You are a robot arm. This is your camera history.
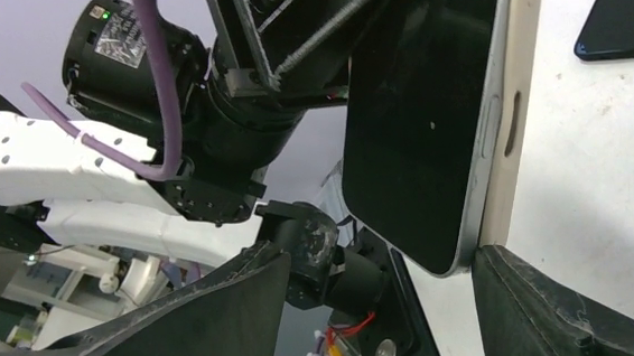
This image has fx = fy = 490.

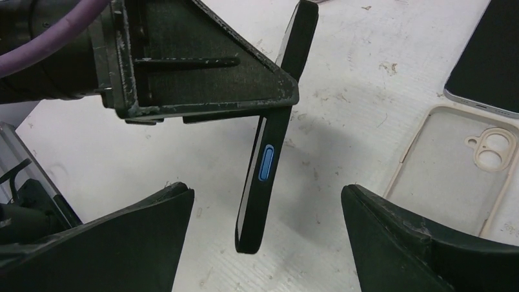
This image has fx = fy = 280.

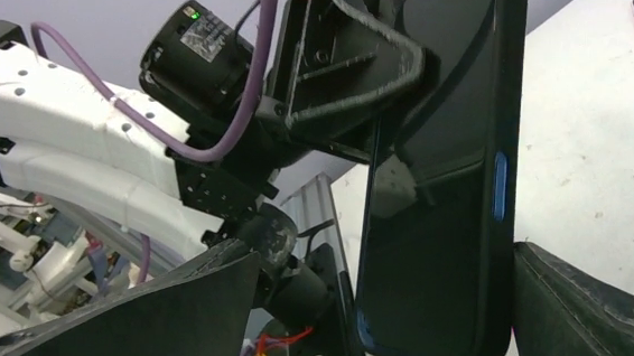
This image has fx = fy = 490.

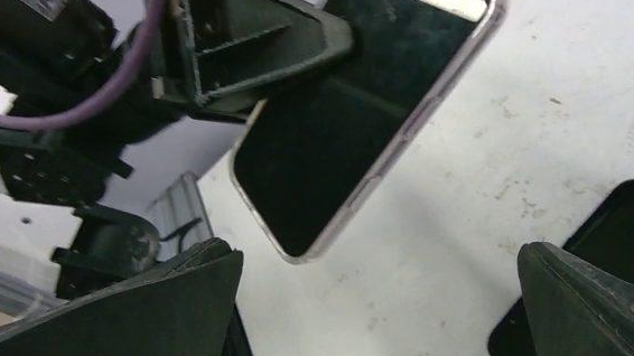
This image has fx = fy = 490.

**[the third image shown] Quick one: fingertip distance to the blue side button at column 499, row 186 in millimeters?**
around 42mm

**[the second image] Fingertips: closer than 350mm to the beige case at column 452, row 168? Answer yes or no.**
yes

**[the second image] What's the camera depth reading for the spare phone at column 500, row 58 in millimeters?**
around 252mm

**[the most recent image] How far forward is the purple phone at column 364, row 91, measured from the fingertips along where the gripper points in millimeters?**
around 77mm

